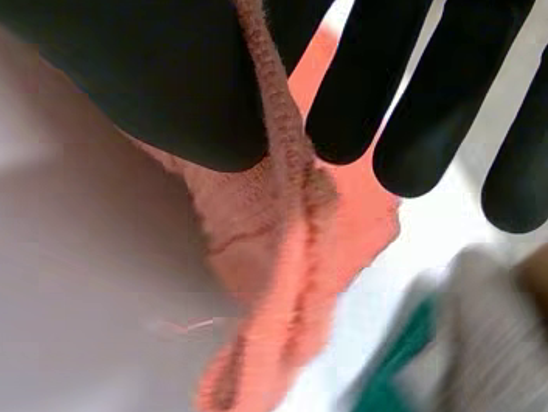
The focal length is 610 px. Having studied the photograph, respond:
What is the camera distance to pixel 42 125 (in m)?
0.23

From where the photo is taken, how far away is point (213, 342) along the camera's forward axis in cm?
23.6

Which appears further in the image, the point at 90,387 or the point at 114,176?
the point at 114,176

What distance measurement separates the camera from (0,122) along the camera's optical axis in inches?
8.41

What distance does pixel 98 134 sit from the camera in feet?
0.80

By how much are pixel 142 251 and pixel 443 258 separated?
0.28m

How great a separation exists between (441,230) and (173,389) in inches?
12.52

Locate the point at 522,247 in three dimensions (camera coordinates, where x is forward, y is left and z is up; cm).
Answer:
(59.8, -25.1, -4.2)

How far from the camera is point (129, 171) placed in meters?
0.25

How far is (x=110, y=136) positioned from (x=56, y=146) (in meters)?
0.03

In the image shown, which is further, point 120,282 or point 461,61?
point 120,282

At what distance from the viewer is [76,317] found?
7.82 inches

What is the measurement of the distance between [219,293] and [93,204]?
6.1 cm

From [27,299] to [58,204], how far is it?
38 mm

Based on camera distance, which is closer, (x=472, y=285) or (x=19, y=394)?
(x=19, y=394)

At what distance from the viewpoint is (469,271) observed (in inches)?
12.19

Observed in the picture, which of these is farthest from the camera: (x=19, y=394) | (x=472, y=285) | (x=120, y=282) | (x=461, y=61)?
(x=472, y=285)

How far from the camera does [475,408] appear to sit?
0.20 meters

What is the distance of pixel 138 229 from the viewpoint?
23.6cm

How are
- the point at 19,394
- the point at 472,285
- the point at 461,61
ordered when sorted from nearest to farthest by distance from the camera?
the point at 461,61 < the point at 19,394 < the point at 472,285

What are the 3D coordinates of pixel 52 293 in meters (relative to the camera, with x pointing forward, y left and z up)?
(0.196, 0.069, -0.027)

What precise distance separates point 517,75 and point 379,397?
41.4cm

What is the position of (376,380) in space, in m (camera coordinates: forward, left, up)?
(0.277, -0.047, -0.080)
